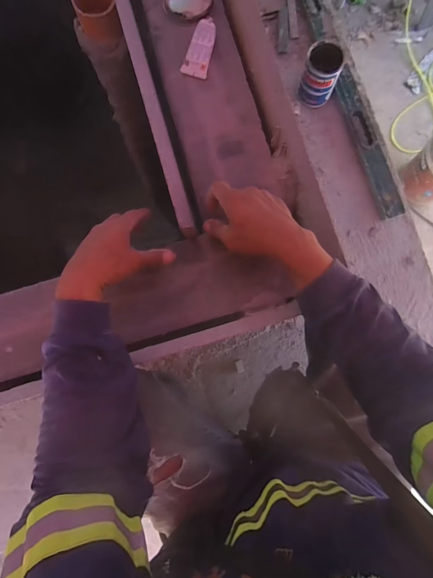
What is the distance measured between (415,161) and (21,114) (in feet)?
6.69

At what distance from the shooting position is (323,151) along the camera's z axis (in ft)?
2.79

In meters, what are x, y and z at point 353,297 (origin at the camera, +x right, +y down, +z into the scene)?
(0.159, 0.010, 0.339)

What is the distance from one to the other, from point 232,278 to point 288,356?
43.0 cm

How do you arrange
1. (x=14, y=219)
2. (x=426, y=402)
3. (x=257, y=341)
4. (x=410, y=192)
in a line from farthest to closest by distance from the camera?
(x=14, y=219)
(x=410, y=192)
(x=257, y=341)
(x=426, y=402)

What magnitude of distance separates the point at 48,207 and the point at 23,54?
736 millimetres

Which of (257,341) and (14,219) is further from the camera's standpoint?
(14,219)

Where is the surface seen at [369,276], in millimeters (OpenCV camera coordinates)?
(429, -36, 820)

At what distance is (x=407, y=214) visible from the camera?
0.83 metres

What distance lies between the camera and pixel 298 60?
2.935 feet

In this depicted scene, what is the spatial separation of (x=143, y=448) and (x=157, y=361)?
477 mm

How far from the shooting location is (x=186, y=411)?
436 millimetres

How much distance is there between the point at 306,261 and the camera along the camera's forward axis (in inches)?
13.88

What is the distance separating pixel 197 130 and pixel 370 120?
631 millimetres

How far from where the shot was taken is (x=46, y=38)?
1.32 meters

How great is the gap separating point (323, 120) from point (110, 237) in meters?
0.80

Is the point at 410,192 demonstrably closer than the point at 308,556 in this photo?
No

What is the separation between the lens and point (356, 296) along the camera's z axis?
341 mm

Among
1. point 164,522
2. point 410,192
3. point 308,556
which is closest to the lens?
point 308,556

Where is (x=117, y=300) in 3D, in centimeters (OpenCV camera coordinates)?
(-15.7, 1.8, 46.0)

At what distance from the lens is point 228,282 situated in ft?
1.55

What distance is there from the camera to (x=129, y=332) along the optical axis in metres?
0.46

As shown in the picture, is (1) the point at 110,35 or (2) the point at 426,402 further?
(1) the point at 110,35
